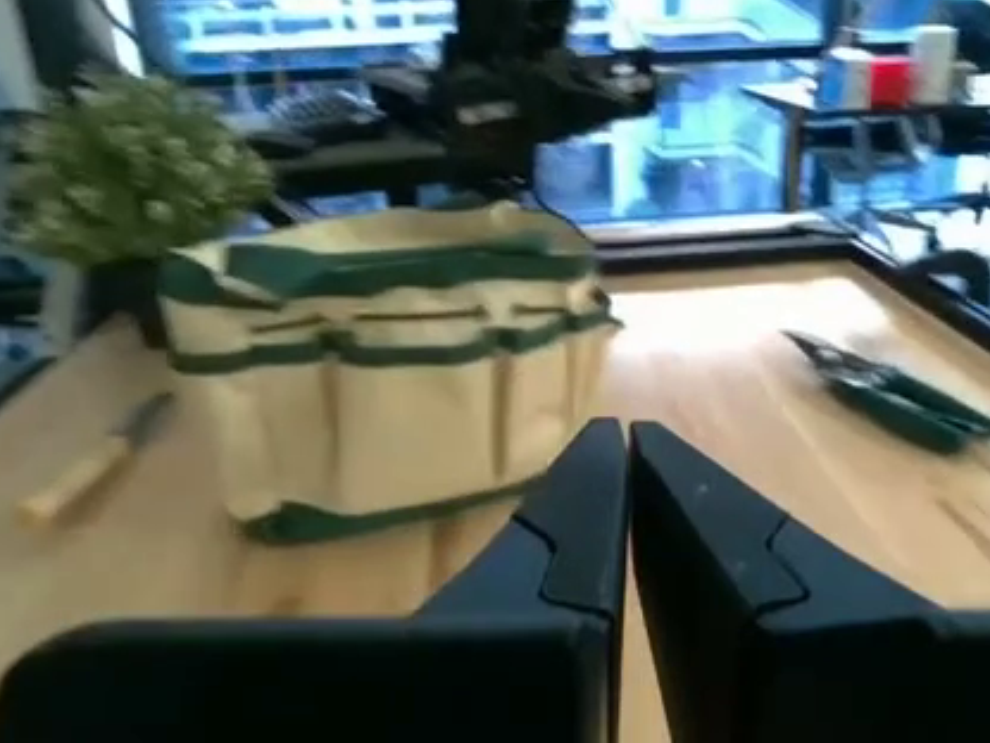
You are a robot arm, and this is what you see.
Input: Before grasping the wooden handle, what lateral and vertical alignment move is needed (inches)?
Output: left 10.9 and down 6.8
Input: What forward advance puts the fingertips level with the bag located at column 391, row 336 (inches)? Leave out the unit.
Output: 9.1
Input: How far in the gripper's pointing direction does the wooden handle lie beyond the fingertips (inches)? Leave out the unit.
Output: 9.1
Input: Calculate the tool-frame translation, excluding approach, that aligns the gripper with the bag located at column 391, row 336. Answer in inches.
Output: left 3.5 and down 3.0
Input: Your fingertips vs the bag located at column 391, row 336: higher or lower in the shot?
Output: lower
